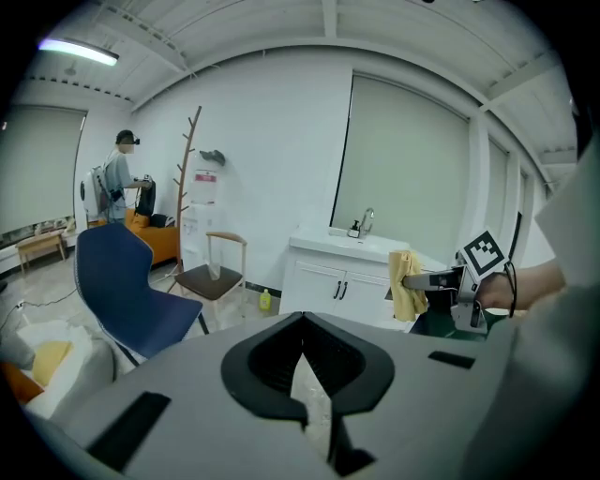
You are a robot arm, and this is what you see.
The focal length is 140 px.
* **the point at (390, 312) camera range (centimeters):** 79.5
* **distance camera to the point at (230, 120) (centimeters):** 111.7
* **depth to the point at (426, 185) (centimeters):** 109.7
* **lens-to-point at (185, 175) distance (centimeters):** 104.7
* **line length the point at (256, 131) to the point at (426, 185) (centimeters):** 175.1
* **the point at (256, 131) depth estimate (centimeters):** 111.2
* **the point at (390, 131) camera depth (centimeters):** 104.4
